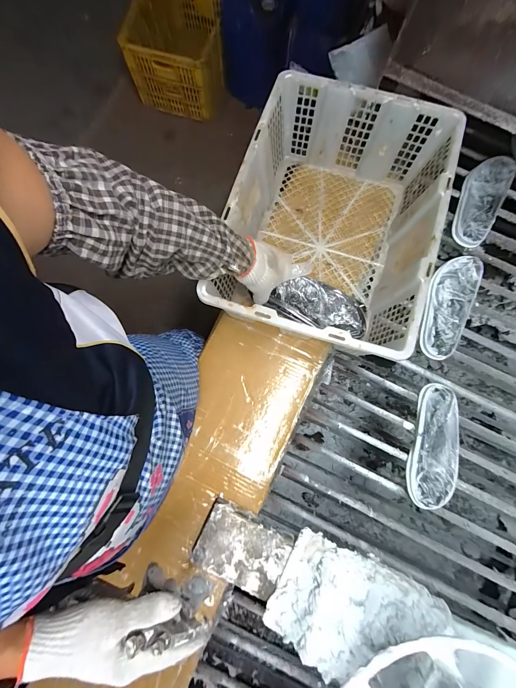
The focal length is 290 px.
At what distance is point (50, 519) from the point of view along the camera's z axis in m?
0.211

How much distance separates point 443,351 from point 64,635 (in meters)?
0.751

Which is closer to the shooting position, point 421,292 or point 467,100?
point 421,292

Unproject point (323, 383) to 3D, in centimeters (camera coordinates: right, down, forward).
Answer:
(14.4, 8.8, 63.2)

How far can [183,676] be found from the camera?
49.7 centimetres

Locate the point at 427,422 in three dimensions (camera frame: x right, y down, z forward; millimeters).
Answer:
(360, 166, 608)

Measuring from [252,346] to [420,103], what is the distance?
546mm

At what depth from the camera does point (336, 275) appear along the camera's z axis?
632 mm

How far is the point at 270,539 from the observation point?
0.518 m

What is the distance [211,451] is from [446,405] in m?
0.508

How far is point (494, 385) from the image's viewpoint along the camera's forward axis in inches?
41.20

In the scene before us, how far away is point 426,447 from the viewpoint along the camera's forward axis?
59.4 cm

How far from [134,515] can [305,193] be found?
0.693m

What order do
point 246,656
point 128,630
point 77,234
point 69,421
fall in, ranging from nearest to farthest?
point 69,421 → point 77,234 → point 128,630 → point 246,656

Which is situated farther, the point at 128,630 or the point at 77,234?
the point at 128,630

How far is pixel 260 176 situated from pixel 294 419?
0.484 meters

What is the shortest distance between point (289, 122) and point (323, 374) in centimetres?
54.9

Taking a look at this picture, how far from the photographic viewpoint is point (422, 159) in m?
0.604

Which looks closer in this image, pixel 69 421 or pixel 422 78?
pixel 69 421

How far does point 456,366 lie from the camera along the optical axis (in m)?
1.098

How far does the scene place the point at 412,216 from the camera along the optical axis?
1.849ft

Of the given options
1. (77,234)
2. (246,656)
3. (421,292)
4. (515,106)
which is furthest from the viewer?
(246,656)

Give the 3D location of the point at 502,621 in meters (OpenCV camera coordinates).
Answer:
(0.482, 0.546, 0.564)
